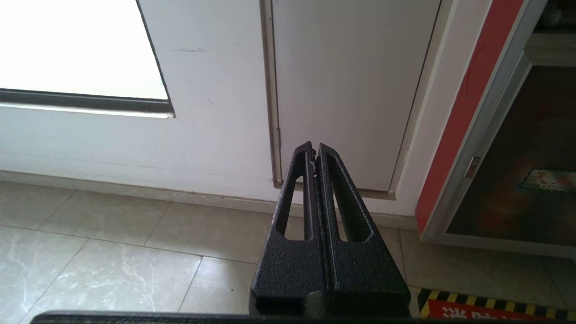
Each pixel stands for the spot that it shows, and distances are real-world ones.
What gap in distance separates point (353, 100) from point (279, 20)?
38.0 cm

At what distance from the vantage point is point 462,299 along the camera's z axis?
1180 millimetres

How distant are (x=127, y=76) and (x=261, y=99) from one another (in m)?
0.605

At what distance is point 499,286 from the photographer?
1.212 metres

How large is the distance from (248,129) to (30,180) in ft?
4.858

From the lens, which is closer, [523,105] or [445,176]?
[523,105]

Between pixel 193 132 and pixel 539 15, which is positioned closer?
pixel 539 15

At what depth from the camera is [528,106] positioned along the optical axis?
78.0 cm

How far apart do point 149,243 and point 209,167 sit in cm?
47.6

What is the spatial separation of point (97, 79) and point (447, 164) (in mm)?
1453

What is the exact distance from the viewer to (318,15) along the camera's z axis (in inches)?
36.42

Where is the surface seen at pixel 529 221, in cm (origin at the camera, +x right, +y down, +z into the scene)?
(85.3, 19.3, 104.2)

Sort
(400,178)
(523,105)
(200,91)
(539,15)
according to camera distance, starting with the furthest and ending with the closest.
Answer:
(400,178) → (200,91) → (523,105) → (539,15)

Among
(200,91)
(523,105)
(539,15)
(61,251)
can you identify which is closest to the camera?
(539,15)

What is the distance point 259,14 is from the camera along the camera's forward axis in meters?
0.925

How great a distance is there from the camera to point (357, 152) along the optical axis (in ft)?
4.082

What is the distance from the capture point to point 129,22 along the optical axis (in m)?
1.088

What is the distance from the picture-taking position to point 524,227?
1066 millimetres

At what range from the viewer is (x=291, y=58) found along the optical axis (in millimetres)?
1027

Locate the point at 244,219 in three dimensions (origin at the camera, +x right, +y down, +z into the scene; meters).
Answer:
(-0.225, 0.272, 1.518)

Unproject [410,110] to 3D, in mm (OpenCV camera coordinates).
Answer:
(448, -207, 1080)

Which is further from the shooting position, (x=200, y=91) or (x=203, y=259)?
(x=203, y=259)

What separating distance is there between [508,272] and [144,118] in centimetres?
170.3
